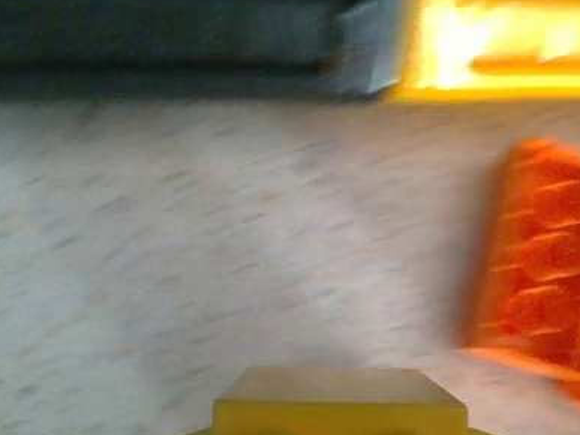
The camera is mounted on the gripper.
(1) how far away is the spot at [242, 246] from the camera in this shot
Use cm.
Solution: ~16.9 cm
(2) the spot at [81, 140] further from lens than the spot at [405, 8]
Solution: yes
(3) How far off is the black bin at pixel [135, 30] from whoever took this picture? Use cm.
Solution: ~13.8 cm
(4) Which has the larger distance to the camera, the spot at [290, 164] or the spot at [77, 3]?
Solution: the spot at [290, 164]
